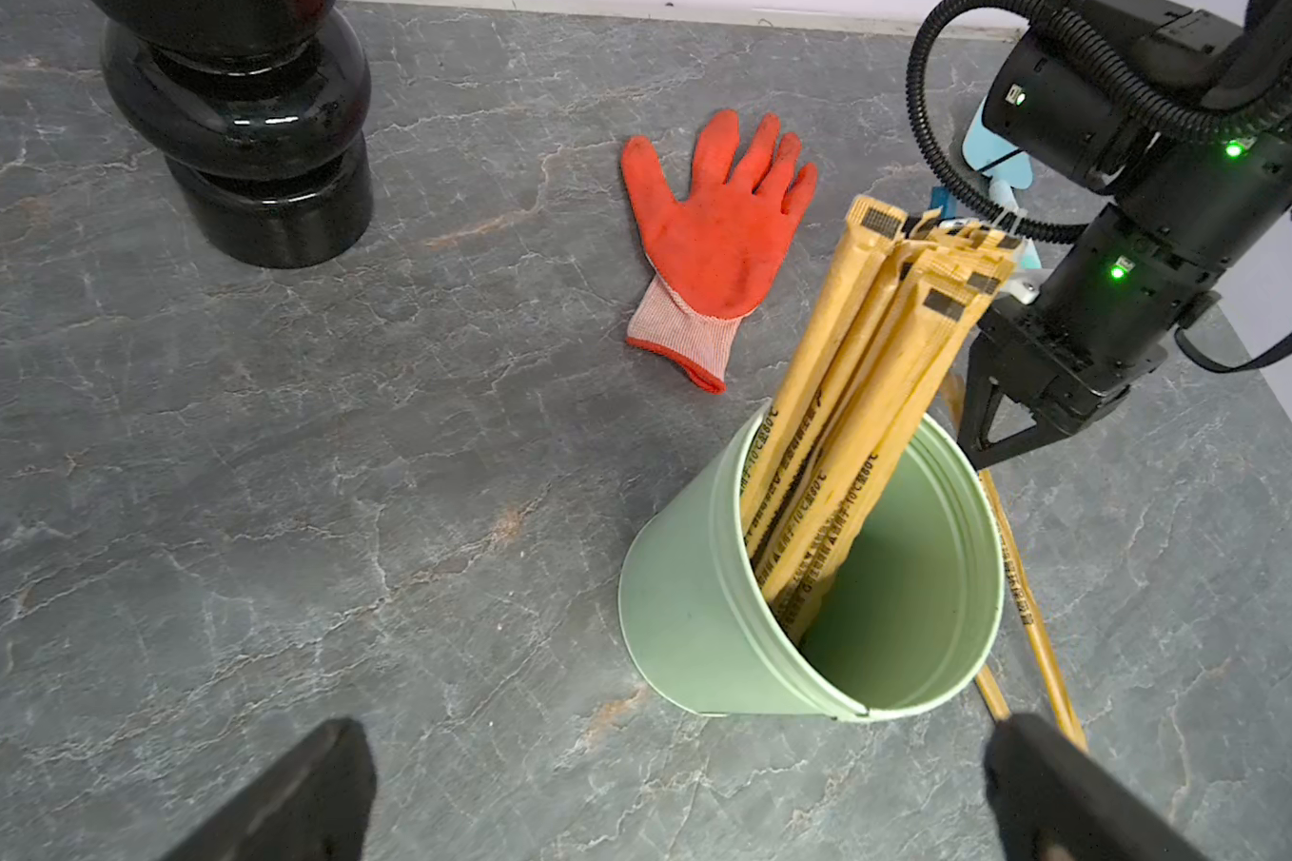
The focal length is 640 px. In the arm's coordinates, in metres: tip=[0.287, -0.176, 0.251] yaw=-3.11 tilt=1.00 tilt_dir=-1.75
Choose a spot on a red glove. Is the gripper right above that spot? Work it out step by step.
Red glove: pixel (713, 242)
Going straight down, the gripper lands at: (509, 757)
Offset right in the picture ≈ 0.101 m
Offset up in the picture ≈ 0.289 m
Picture right, in the arm's axes = (cos(yaw), sin(yaw)) = (cos(-3.11), sin(-3.11)) = (-1.000, -0.032)
Picture up, in the arm's axes = (-sin(yaw), cos(yaw)) = (0.032, -1.000)
Move = offset right * picture right + offset up * picture up = 0.101 * (-1.000, -0.032) + 0.289 * (0.032, -1.000) = (-0.092, -0.292) m
New position = tip + move = (0.287, -0.176) + (-0.092, -0.292) = (0.195, -0.468) m
Distance to move = sqrt((-0.092)^2 + (-0.292)^2) = 0.306 m
Lined up (within 0.02 m)? 0.306 >= 0.02, so no
